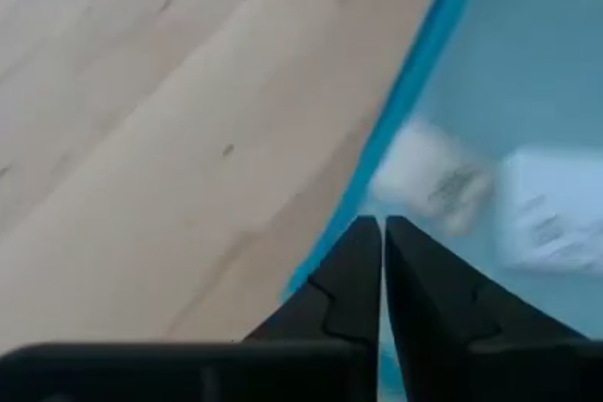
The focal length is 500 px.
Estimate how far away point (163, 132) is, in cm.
21.8
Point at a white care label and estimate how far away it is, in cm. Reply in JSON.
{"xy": [599, 214], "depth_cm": 15.3}
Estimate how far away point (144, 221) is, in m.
0.20
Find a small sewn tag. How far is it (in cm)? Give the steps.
Pixel: (430, 178)
Edges: (387, 153), (483, 201)
Size in pixels = √((483 − 387)² + (201 − 153)²) = 107 px
Real size ≈ 3.8 cm
Depth = focal length × real size / size in pixels = 500 × 3.8 / 107 = 17.8 cm
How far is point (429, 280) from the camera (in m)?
0.07
